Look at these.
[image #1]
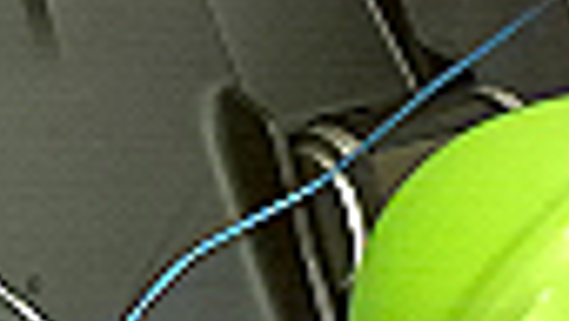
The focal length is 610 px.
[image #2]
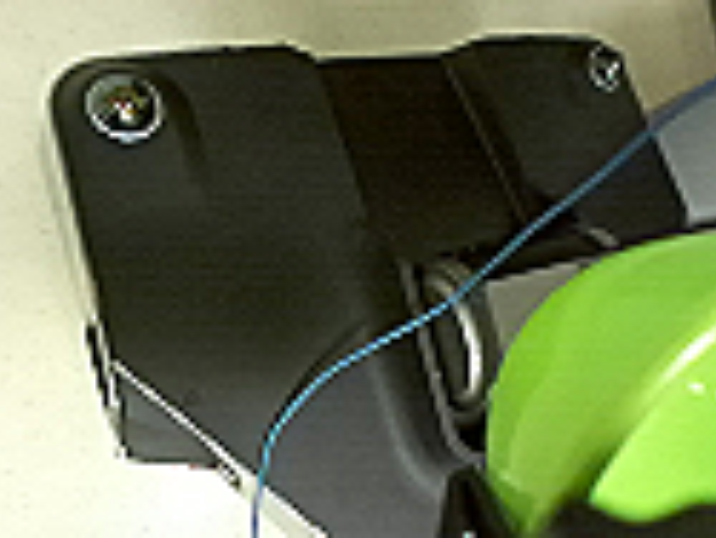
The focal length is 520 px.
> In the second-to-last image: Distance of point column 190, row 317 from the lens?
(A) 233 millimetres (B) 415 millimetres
B
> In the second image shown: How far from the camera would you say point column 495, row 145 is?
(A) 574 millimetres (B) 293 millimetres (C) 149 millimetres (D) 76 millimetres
A
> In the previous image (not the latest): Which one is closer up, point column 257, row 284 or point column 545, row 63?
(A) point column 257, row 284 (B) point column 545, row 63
A
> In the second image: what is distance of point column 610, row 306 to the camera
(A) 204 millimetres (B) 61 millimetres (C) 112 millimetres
C
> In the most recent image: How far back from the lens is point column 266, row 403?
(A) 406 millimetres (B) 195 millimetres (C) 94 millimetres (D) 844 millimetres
A
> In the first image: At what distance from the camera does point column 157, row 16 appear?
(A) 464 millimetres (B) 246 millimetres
A
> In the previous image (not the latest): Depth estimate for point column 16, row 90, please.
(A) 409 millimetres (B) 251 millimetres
A
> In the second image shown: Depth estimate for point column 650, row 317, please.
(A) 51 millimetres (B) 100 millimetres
B
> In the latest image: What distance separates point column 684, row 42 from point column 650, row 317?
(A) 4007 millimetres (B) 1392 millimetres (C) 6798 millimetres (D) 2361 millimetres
B
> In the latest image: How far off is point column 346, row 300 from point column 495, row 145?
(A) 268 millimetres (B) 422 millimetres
A
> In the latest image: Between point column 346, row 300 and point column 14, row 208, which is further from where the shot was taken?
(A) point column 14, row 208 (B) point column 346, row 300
A
